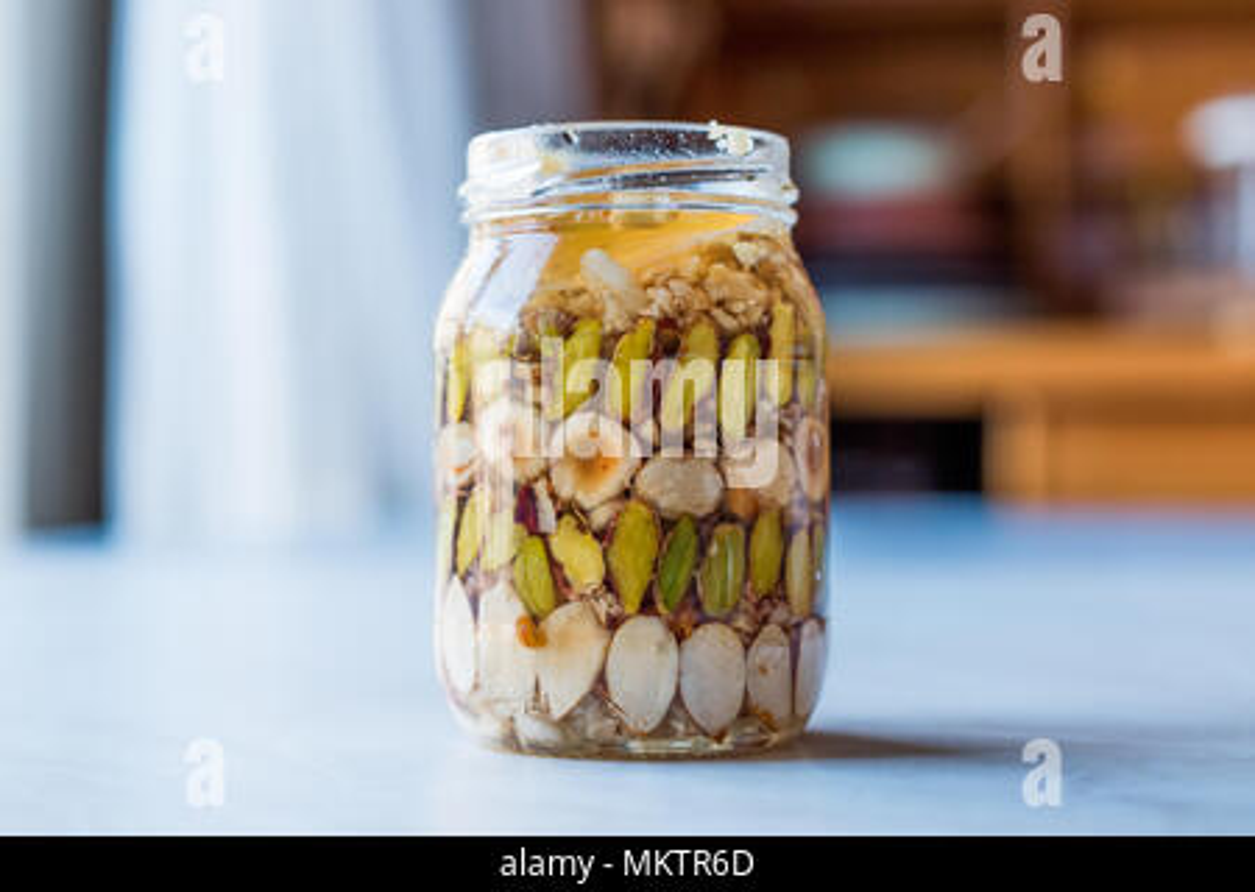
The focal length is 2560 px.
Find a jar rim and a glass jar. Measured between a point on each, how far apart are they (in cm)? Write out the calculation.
Jar rim: at (626, 168), depth ≈ 49.5 cm
Glass jar: at (631, 447), depth ≈ 48.1 cm
Difference in the image plane ≈ 5.4 cm
Depth difference = 49.5 - 48.1 = 1.4 cm
Straight-line distance = √(difference in the image plane² + depth difference²) = √(5.4² + 1.4²) = 5.6 cm
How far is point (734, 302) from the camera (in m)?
0.492
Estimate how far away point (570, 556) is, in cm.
48.3
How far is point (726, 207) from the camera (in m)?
0.503
